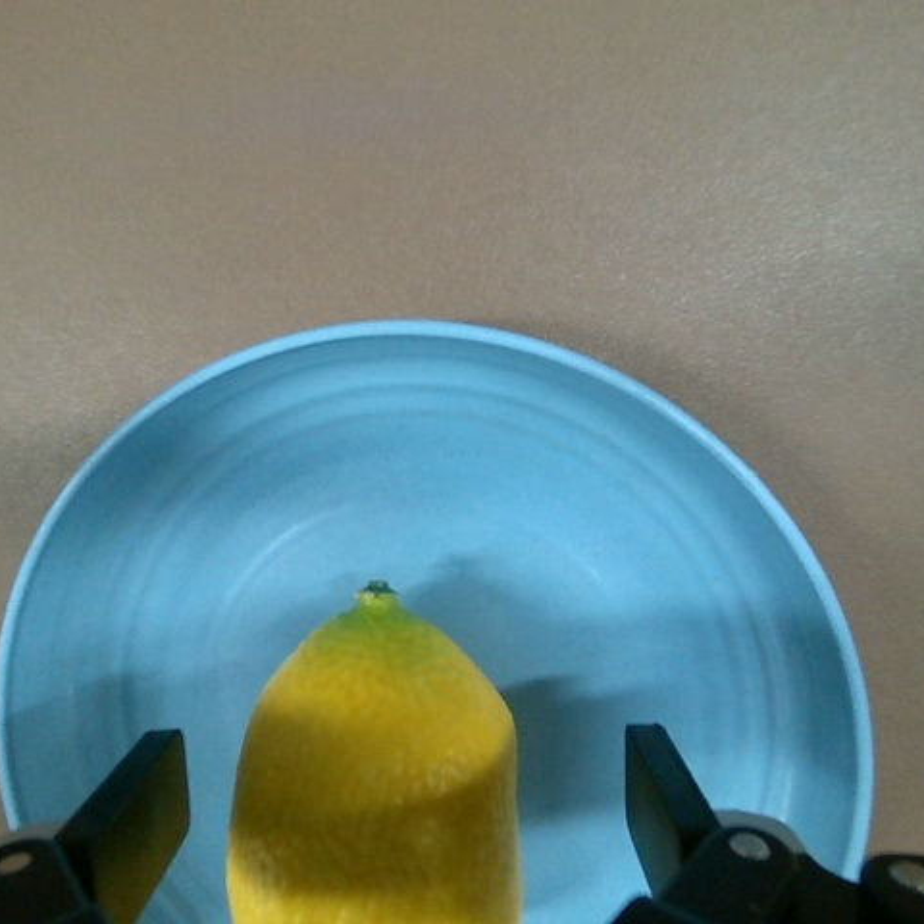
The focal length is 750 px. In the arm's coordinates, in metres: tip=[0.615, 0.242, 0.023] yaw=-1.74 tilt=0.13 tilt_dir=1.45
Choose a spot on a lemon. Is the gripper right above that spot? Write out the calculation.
Lemon: at (376, 770)
Where the gripper would land: (407, 736)
Offset right in the picture ≈ 0.000 m
Offset up in the picture ≈ 0.009 m, after correcting for the viewing angle (in raw pixels, the point is below the landing spot)
Picture right, in the arm's axes = (cos(yaw), sin(yaw)) = (cos(-1.74), sin(-1.74)) = (-0.168, -0.986)
Picture up, in the arm's axes = (-sin(yaw), cos(yaw)) = (0.986, -0.168)
Move = offset right × picture right + offset up × picture up = 0.000 × (-0.168, -0.986) + 0.009 × (0.986, -0.168) = (0.009, -0.002) m
New position = tip + move = (0.615, 0.242) + (0.009, -0.002) = (0.624, 0.240) m
Length of the move = √(0.009² + (-0.002)²) = 0.009 m
Lined up (within 0.02 m)? 0.009 < 0.02, so yes
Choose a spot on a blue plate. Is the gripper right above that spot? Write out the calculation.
Blue plate: at (185, 520)
Where the gripper would land: (407, 736)
Offset right in the picture ≈ -0.058 m
Offset up in the picture ≈ 0.044 m
Picture right, in the arm's axes = (cos(yaw), sin(yaw)) = (cos(-1.74), sin(-1.74)) = (-0.168, -0.986)
Picture up, in the arm's axes = (-sin(yaw), cos(yaw)) = (0.986, -0.168)
Move = offset right × picture right + offset up × picture up = -0.058 × (-0.168, -0.986) + 0.044 × (0.986, -0.168) = (0.053, 0.050) m
New position = tip + move = (0.615, 0.242) + (0.053, 0.050) = (0.668, 0.292) m
Length of the move = √(0.053² + 0.050²) = 0.073 m
Lined up (within 0.02 m)? 0.073 ≥ 0.02, so no
